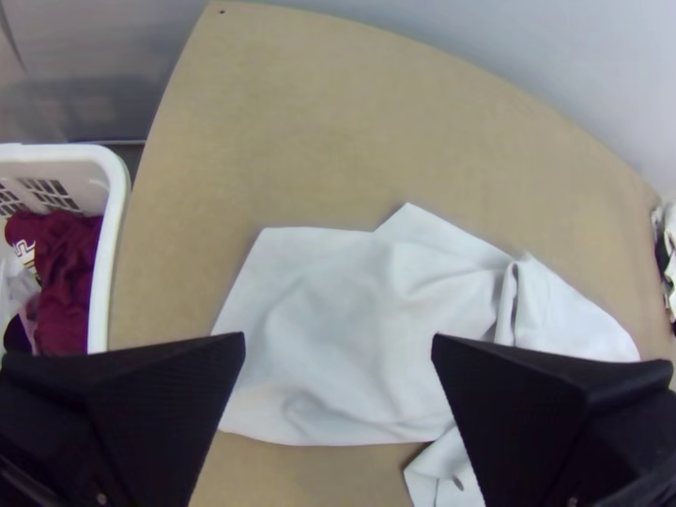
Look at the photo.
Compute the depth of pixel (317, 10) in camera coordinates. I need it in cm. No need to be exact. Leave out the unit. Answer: 34
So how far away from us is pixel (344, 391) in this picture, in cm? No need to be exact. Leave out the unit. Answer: 22
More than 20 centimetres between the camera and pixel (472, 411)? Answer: nope
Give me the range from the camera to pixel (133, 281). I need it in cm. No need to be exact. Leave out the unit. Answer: 22
